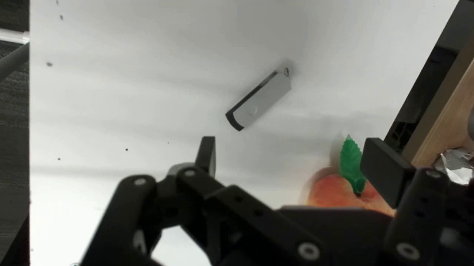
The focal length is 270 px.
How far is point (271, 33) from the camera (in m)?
0.191
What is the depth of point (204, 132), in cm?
21.2
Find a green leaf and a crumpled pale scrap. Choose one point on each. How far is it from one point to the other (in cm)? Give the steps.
Green leaf: pixel (351, 162), depth: about 23.5 cm
Crumpled pale scrap: pixel (457, 166), depth: about 40.8 cm
Gap in the image plane: about 23.3 cm
Depth gap = 40.8 - 23.5 = 17.3 cm
Straight-line distance = sqrt(gap in the image plane^2 + depth gap^2) = sqrt(23.3^2 + 17.3^2) = 29.0 cm
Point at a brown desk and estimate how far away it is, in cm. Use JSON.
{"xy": [446, 125], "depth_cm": 39.6}
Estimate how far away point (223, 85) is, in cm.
19.9
